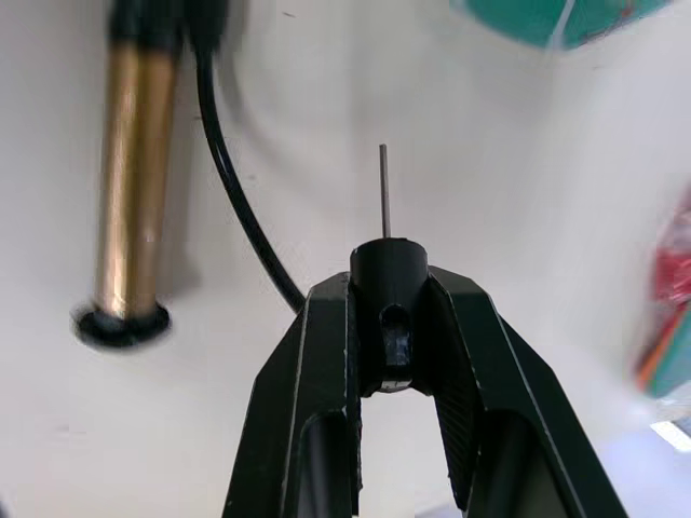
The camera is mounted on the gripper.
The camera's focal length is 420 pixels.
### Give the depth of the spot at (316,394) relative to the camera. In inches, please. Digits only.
2.4

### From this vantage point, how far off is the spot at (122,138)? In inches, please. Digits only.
6.7

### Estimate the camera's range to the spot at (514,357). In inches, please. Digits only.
2.6

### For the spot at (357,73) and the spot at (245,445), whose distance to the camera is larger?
spot at (357,73)

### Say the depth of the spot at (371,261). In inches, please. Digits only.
3.5

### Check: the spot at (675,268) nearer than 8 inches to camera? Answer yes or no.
no

